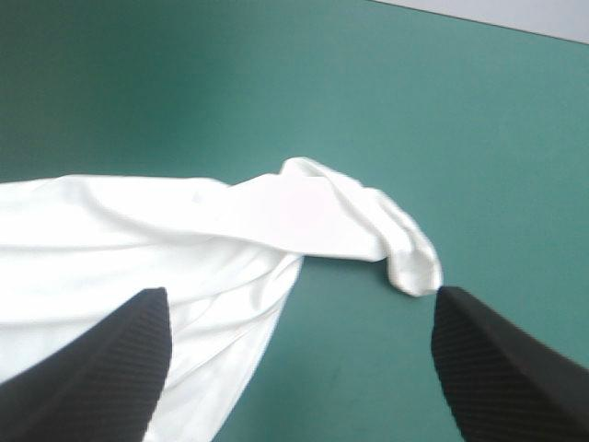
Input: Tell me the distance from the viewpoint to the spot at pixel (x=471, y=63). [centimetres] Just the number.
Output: 48.4
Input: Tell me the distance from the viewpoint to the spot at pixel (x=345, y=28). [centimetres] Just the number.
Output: 48.6
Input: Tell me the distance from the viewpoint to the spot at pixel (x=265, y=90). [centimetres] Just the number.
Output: 45.6
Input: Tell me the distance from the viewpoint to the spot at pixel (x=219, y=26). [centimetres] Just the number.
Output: 47.3
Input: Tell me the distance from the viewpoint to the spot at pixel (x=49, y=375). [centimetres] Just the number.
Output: 7.9
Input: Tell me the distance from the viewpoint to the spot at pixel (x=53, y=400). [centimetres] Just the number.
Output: 7.0
